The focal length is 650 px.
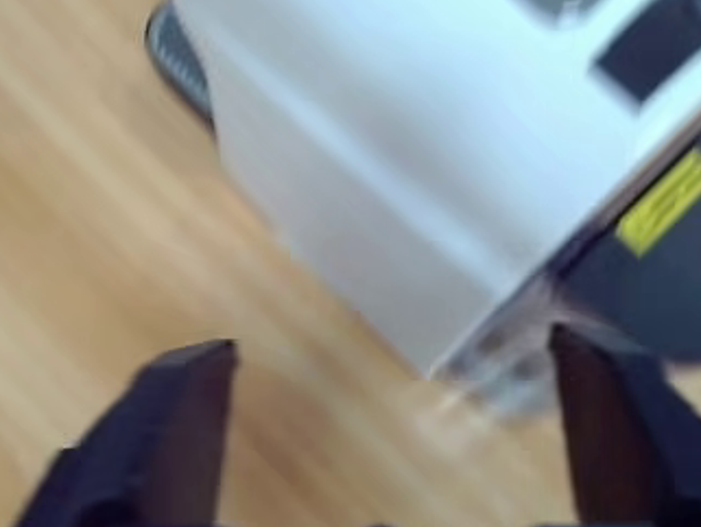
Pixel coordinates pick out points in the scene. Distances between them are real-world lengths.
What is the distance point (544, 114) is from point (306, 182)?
13.9cm

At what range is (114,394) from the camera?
34.7cm

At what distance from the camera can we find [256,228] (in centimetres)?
39.4

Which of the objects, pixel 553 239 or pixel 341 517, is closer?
pixel 553 239

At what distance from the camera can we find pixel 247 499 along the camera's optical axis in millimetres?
332

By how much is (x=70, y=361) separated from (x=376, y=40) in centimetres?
24.1

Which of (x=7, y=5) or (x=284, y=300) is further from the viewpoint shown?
(x=7, y=5)

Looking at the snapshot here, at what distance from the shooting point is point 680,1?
19.2cm

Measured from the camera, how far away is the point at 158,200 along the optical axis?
1.293ft

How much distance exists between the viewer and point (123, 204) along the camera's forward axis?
0.391 m

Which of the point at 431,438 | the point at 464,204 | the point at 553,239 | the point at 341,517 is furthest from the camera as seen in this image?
the point at 431,438

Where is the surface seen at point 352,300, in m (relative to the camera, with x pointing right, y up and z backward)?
(0.001, -0.021, -0.366)

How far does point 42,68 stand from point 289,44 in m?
0.235

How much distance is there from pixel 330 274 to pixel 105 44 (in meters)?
0.206

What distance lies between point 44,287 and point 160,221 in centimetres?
7.3

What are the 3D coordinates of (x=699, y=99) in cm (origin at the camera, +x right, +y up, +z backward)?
(9.6, 4.5, -18.4)

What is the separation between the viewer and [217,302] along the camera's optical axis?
0.373 m

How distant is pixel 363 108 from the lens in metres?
0.240

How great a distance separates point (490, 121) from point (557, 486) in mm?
238

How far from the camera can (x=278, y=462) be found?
34.1 centimetres

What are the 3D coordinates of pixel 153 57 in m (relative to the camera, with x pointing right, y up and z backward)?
(-0.112, 0.116, -0.403)

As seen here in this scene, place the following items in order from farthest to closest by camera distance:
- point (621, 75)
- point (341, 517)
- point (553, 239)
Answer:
point (341, 517), point (553, 239), point (621, 75)

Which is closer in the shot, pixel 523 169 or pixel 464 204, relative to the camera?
pixel 523 169
